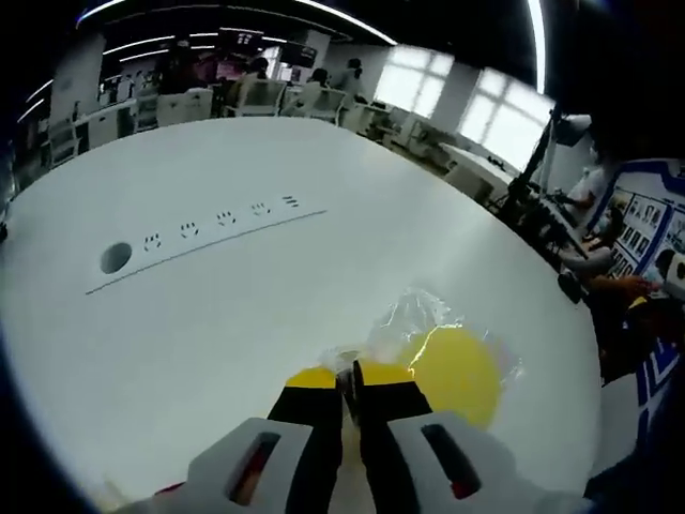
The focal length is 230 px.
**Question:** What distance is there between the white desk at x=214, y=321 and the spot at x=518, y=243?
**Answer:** 57.6 cm

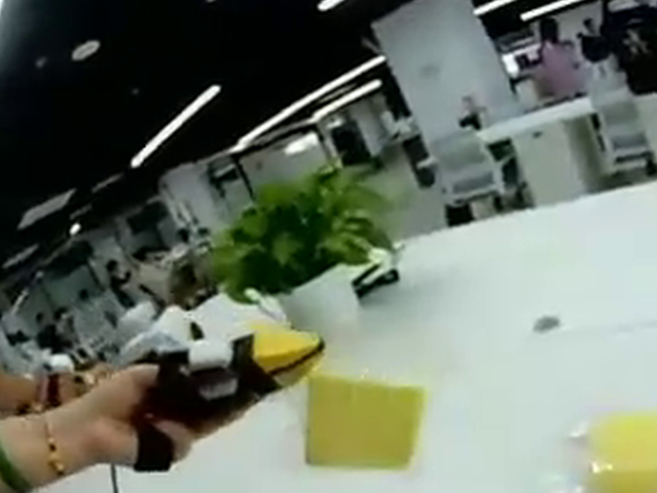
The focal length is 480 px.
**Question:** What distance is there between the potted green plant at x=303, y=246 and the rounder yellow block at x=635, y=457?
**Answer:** 65.4 cm

